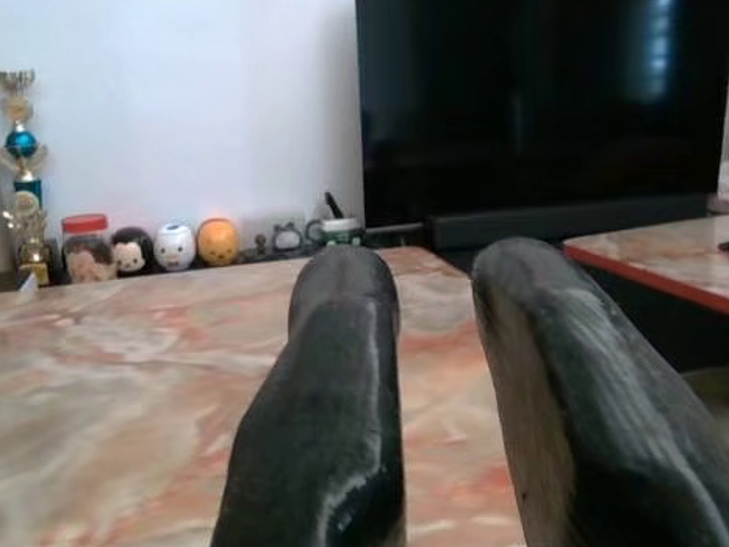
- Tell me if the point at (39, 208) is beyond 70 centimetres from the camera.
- Yep
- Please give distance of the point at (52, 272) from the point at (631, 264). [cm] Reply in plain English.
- The distance from the point at (52, 272) to the point at (631, 264) is 123.7 centimetres.
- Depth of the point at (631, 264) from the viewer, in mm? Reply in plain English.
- The point at (631, 264) sits 885 millimetres from the camera.
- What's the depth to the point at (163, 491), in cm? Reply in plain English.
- The point at (163, 491) lies at roughly 41.1 centimetres from the camera.
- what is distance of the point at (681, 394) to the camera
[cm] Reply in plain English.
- The camera is separated from the point at (681, 394) by 6.6 centimetres.
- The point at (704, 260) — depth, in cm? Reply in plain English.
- From where the picture was taken, the point at (704, 260) is about 88.3 centimetres away.
